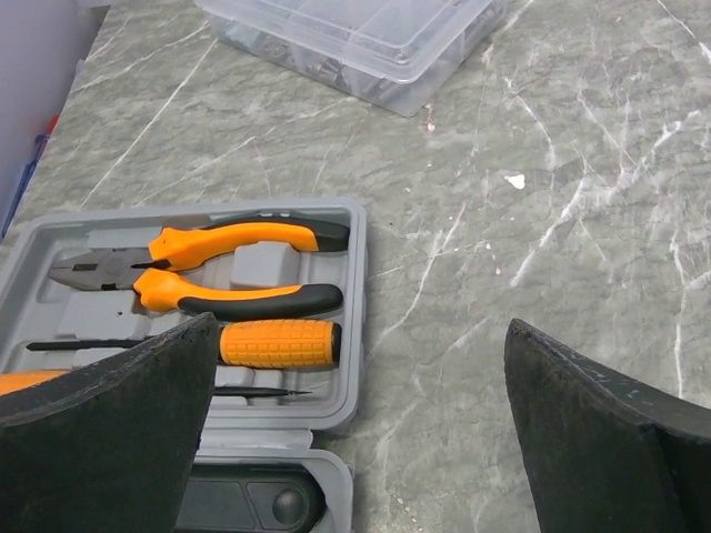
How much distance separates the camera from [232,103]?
0.350m

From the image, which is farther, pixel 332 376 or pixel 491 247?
pixel 491 247

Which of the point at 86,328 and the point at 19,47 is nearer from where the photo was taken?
the point at 86,328

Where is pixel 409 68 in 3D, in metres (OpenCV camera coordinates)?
(0.033, -0.119, 0.286)

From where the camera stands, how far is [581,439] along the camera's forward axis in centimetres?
8.9

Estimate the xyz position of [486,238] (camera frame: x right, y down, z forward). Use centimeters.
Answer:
(7.2, -1.5, 25.8)

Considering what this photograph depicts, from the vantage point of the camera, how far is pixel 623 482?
2.90 inches

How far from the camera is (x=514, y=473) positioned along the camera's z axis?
19.7 centimetres

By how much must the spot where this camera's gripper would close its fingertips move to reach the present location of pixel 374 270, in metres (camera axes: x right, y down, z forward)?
(0.009, -0.016, 0.110)

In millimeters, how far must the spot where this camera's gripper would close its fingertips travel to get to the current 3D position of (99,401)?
78

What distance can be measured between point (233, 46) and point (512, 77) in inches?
8.59

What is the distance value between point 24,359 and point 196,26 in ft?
0.976

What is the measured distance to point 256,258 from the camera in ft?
0.829

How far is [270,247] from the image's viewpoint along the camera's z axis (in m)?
0.255

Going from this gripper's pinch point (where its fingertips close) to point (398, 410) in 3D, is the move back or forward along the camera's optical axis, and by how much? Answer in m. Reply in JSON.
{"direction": "forward", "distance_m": 0.070}

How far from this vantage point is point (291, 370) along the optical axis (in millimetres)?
227

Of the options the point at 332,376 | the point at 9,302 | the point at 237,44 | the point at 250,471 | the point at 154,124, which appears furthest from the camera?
the point at 237,44

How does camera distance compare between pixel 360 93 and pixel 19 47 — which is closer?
pixel 360 93

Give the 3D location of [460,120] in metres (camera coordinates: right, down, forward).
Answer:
(0.068, -0.094, 0.306)

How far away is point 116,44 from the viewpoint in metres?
0.414

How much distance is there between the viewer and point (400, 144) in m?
0.304

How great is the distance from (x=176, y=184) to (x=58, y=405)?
0.258 metres

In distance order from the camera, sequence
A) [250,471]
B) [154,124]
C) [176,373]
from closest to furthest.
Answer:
[176,373] < [250,471] < [154,124]

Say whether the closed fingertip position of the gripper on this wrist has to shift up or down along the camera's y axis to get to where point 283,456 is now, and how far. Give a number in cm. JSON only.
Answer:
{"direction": "down", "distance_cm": 5.9}

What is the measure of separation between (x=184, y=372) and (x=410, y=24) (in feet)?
0.862

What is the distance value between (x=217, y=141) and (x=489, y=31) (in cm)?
21.1

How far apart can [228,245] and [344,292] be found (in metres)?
0.069
